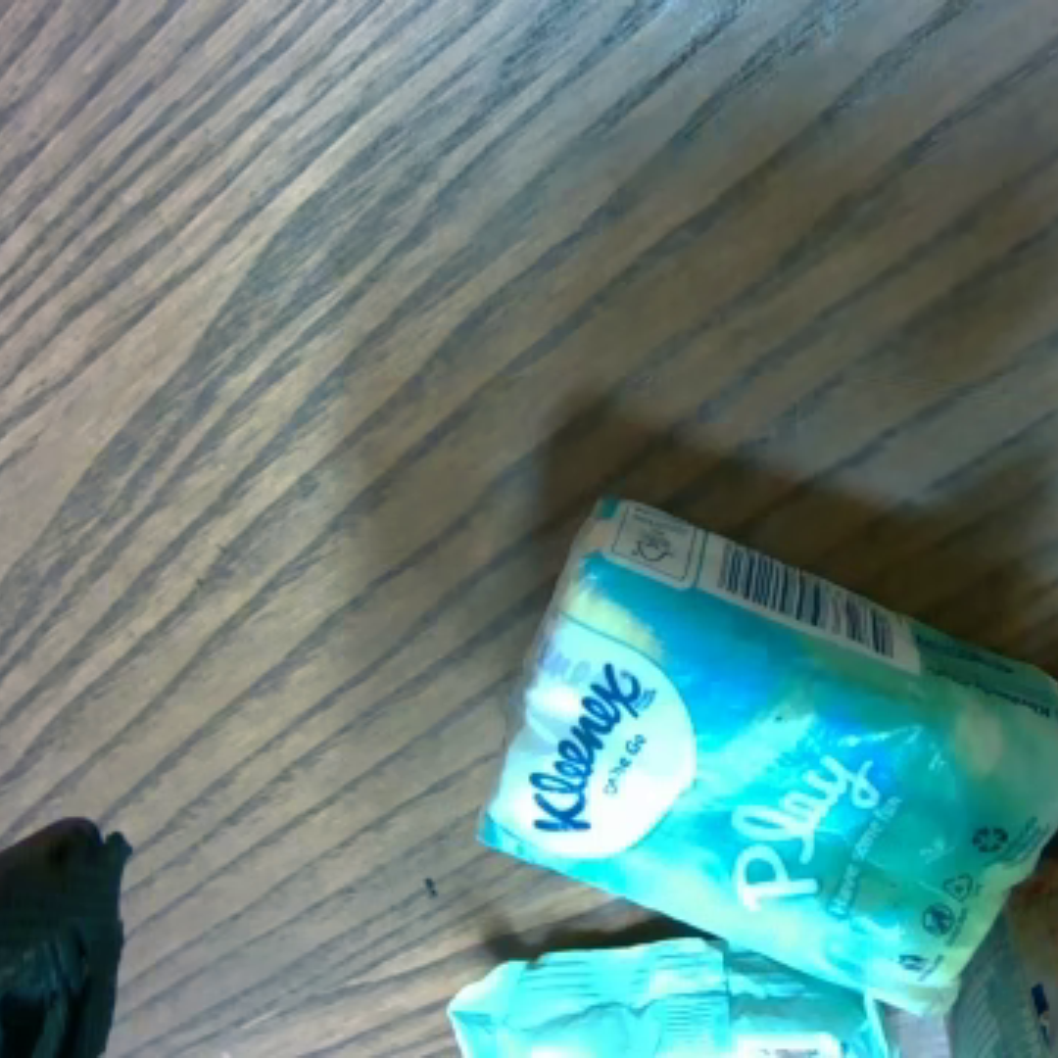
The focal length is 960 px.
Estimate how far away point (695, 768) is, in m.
0.129
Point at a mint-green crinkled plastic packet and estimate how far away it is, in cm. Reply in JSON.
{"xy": [792, 768], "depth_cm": 12.7}
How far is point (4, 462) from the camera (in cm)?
16.1
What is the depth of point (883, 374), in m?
0.133
